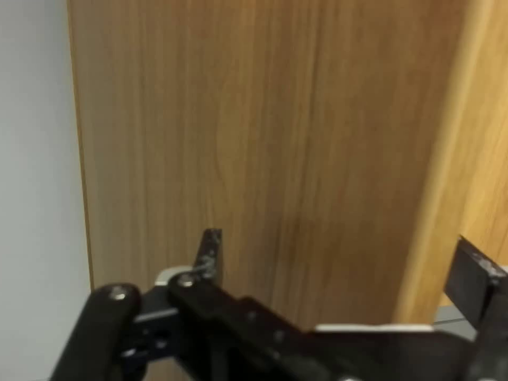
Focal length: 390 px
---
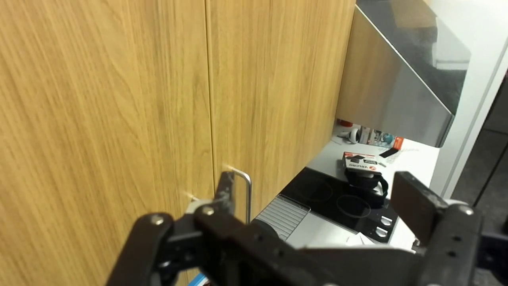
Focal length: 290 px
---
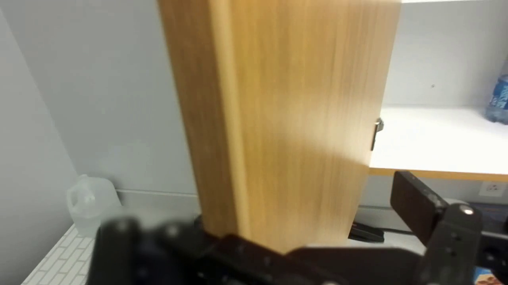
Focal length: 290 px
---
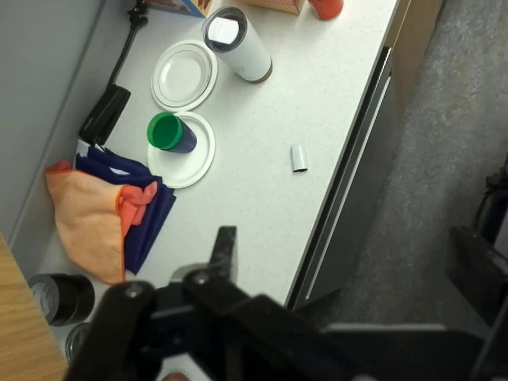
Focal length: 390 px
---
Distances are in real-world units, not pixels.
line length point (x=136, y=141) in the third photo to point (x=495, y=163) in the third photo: 1059 millimetres.
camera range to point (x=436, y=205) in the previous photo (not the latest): 124 millimetres.
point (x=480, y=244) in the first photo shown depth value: 727 millimetres.
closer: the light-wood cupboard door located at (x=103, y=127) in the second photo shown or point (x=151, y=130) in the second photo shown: The light-wood cupboard door located at (x=103, y=127) in the second photo shown.
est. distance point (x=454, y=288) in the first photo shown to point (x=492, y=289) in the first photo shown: 25 millimetres.
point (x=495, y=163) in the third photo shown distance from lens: 585 millimetres.
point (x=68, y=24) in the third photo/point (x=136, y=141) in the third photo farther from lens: Point (x=136, y=141) in the third photo.
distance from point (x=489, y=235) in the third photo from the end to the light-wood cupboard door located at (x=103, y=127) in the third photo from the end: 262 millimetres.
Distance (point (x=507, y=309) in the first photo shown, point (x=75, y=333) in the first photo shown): 103 millimetres.
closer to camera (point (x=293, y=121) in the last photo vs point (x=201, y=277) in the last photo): Point (x=201, y=277) in the last photo.
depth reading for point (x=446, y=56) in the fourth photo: 1465 millimetres.
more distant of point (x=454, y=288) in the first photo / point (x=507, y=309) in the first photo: Point (x=454, y=288) in the first photo.
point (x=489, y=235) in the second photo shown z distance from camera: 113 millimetres.
